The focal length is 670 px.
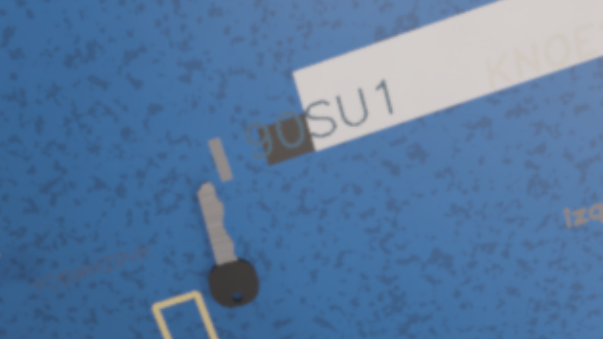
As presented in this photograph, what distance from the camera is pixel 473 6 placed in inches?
9.89

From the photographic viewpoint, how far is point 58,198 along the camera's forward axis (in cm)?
24.8

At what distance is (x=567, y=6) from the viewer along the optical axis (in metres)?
0.256

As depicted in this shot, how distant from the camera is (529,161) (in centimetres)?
26.9

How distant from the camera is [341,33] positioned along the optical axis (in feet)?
0.811

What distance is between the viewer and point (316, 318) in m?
0.275

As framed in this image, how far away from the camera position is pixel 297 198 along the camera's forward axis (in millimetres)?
260

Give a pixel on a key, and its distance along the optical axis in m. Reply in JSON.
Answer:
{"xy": [228, 265], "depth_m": 0.260}

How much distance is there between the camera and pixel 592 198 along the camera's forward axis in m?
0.276
